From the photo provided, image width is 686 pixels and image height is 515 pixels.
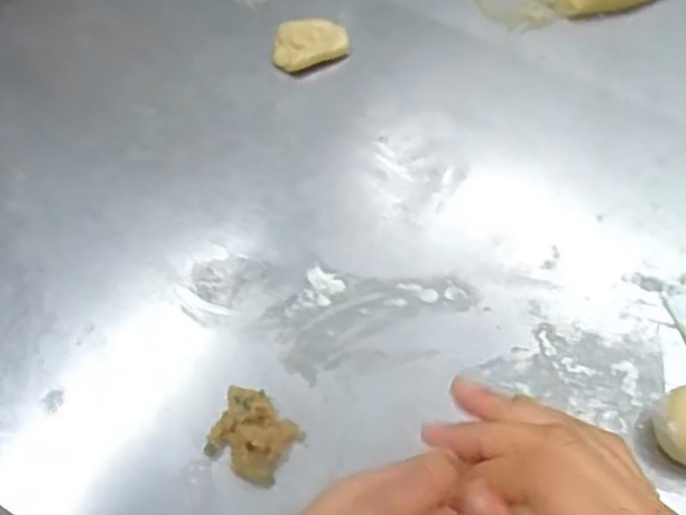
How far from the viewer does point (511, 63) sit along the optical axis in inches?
22.56

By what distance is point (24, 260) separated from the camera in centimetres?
48.4

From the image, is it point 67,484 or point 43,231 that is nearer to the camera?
point 67,484

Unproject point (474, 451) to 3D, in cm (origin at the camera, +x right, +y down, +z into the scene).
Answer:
(4.7, 6.9, 27.5)

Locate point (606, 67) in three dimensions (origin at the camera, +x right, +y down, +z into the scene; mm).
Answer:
(186, -133, 567)

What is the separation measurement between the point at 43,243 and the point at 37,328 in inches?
2.34

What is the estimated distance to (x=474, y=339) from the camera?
454 mm

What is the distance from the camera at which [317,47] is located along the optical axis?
0.57 meters

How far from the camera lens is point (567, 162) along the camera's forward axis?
52.2 cm

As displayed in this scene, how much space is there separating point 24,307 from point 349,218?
20.7 centimetres

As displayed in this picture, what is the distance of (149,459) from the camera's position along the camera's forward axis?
0.42 m

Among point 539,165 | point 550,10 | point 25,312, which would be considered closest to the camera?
point 25,312

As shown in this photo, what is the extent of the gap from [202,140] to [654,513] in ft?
1.27

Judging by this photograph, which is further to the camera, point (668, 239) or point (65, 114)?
point (65, 114)

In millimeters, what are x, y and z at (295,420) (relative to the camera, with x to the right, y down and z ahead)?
(-27, 91, 428)

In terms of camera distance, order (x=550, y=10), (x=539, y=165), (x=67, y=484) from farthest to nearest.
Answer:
1. (x=550, y=10)
2. (x=539, y=165)
3. (x=67, y=484)

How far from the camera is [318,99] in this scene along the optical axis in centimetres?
55.7

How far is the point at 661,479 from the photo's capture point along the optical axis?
417mm

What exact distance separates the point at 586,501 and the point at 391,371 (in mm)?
210

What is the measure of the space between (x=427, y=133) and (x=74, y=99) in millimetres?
249

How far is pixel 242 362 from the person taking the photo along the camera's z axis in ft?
1.46

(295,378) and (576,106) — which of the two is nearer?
(295,378)

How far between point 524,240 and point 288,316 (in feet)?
0.51
